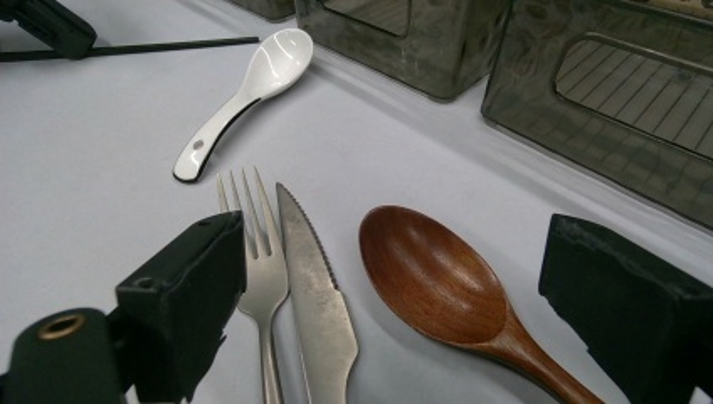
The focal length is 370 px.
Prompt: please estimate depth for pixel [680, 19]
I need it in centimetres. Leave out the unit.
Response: 13.0

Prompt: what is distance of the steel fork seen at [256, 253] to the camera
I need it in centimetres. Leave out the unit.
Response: 16.1

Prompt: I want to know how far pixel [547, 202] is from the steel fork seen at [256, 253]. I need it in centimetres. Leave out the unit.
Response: 13.8

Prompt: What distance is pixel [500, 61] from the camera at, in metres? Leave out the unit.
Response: 0.185

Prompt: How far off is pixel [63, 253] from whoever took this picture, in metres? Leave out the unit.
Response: 0.166

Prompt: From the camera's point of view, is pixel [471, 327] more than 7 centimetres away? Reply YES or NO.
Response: YES

